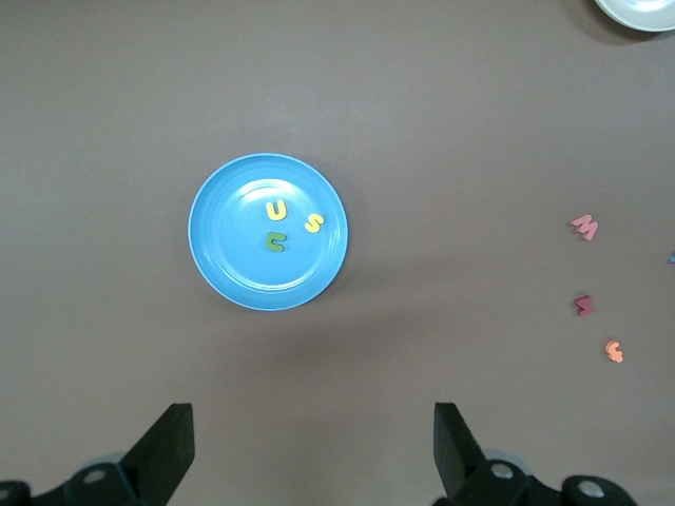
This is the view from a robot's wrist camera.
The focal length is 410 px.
Input: Teleop here, how wide is the blue plate near <268, 218> so I can set the jaws, in mm?
Output: approx. 198 mm
Input: What's the depth to the blue plate near <268, 218>, in mm?
Output: approx. 523 mm
